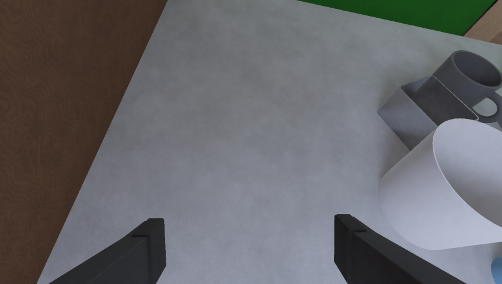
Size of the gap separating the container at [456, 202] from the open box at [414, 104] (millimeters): 19
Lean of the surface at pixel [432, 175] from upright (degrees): 4
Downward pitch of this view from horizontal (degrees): 56
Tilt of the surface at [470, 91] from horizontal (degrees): 90
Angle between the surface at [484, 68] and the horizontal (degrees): 90
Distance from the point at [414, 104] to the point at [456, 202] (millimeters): 149
